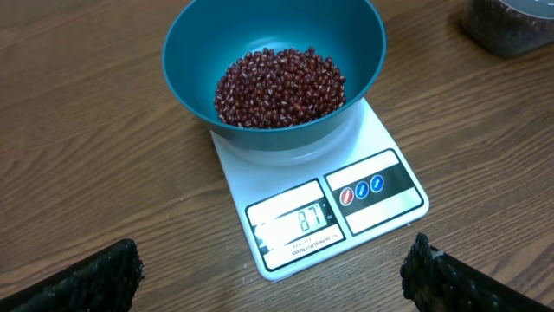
Where is the blue bowl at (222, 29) vertically relative to where my hand is pointing, in the wrist camera image (cm)? A rough figure will do. Number only. Use signs: + is down.
-6

Is the gripper's aim off the white scale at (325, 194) by no more than 3 cm? Yes or no?
no

Which way, and how far, should the hand shift sideways to be centered on the blue bowl (cm)? A rough figure will do. Number only. Use signs: + is left.
+5

If the gripper moves 6 cm in the direction it points, is it still short of the white scale, or not? Yes or no?
yes

fingertips to the blue bowl, forward component along the gripper's axis only (cm)? A rough figure will do. Number only.
22

